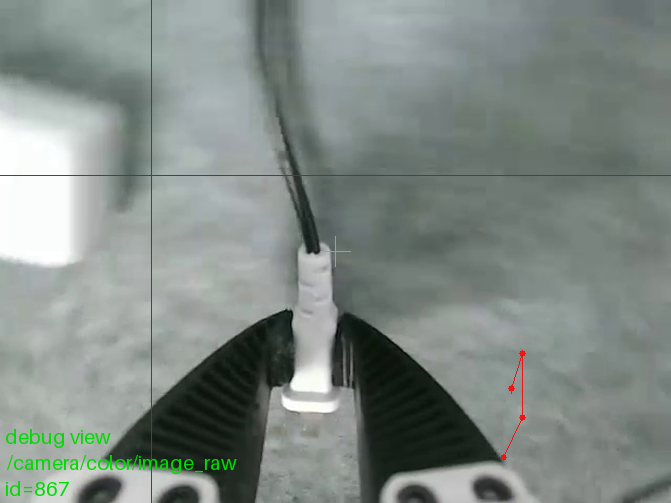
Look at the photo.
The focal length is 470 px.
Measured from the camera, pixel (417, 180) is 10.3cm away.
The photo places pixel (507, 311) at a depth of 12.4cm.
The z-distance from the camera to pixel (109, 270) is 12.0cm.
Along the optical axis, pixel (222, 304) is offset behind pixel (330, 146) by 2.6cm.
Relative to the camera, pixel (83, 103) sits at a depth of 9.3cm.
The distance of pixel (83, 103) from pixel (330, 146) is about 4.9cm.
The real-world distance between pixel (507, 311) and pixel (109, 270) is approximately 10.3cm.
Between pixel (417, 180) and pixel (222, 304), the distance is 6.0cm.
